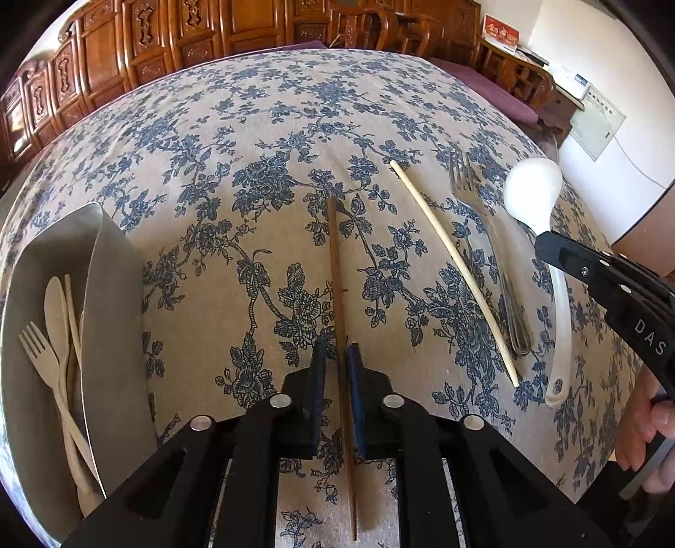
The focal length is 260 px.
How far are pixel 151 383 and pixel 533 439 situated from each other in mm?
240

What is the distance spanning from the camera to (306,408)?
7.9cm

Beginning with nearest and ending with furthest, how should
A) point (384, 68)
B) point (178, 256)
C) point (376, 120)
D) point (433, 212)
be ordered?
point (178, 256) < point (433, 212) < point (376, 120) < point (384, 68)

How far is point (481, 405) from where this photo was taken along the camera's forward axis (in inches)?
4.83

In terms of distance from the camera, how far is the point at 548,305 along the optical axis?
0.155 m

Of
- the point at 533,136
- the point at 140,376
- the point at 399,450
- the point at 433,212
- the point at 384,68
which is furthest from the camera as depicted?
the point at 533,136

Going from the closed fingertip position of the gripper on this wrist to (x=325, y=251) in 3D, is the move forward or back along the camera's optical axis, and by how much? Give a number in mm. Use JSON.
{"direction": "forward", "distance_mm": 27}

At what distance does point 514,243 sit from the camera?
0.582 ft

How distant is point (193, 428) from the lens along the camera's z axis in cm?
6.4

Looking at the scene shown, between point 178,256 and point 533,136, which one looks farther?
point 533,136

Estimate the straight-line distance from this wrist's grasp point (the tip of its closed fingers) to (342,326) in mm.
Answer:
16

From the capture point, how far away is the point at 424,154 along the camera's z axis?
0.703 ft

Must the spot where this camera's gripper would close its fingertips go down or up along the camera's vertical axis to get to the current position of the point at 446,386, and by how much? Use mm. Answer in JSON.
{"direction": "down", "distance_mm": 20}

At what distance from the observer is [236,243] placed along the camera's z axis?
0.507ft

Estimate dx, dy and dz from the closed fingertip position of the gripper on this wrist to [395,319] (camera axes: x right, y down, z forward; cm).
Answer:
(3.3, -1.7, 1.1)

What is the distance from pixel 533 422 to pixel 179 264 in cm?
25.7

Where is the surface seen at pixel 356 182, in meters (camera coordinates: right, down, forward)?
(0.015, -0.079, 0.186)

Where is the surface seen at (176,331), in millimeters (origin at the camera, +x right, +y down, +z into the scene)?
(-92, 26, 127)

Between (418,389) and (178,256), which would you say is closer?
(418,389)

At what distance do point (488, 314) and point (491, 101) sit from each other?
3.028 ft

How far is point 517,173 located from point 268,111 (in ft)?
0.807

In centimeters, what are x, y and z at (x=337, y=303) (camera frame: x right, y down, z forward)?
(0.0, 0.9, 14.3)

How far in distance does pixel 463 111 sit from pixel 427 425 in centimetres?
41.0

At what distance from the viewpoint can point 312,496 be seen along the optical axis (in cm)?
9.7

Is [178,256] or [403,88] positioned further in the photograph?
[403,88]

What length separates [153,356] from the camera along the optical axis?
0.390ft

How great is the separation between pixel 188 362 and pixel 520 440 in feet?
0.675
